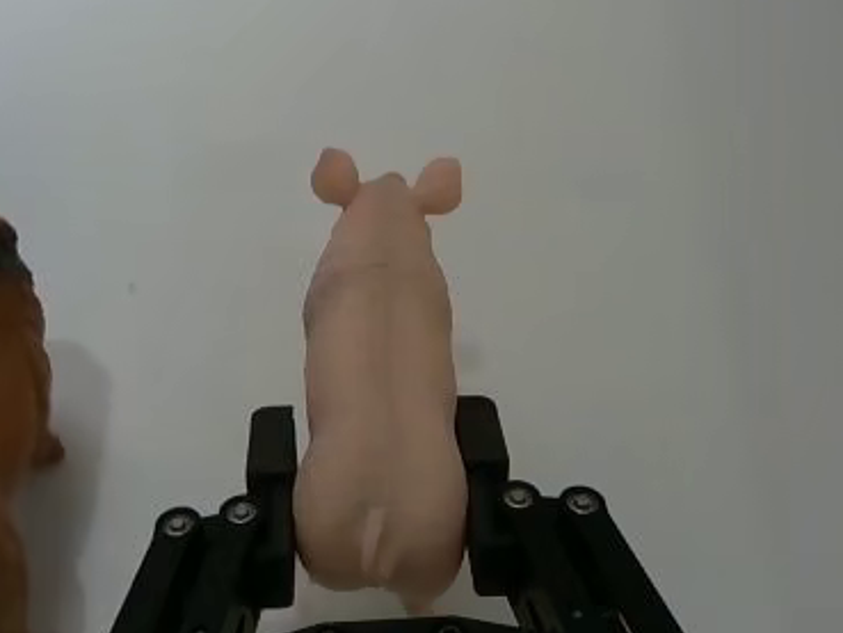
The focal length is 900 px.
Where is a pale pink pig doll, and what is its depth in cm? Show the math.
Position in the image: (375, 323)
Edge pixels: (375, 588), (396, 175)
Size in pixels = sqrt((396 - 375)^2 + (588 - 175)^2) = 414 px
Actual size: about 7.9 cm
Distance = focal length * actual size / size in pixels = 900 * 7.9 / 414 = 17.2 cm
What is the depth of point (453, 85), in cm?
30.3
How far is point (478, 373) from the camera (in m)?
0.228
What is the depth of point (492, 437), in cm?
15.7
